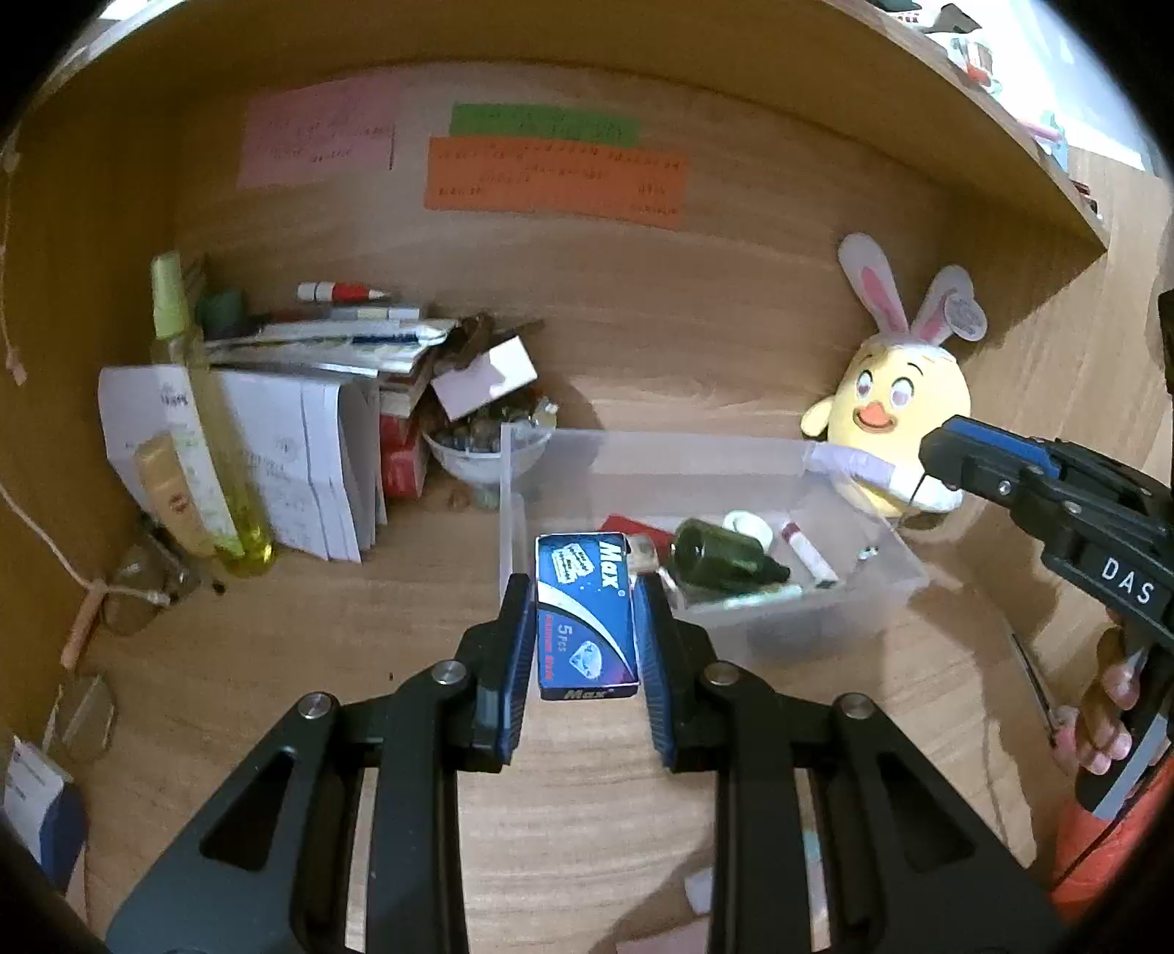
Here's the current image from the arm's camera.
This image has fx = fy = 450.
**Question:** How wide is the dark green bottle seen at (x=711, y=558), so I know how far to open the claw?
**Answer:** 3.9 cm

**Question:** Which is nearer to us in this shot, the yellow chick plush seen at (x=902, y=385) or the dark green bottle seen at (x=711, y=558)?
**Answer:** the dark green bottle

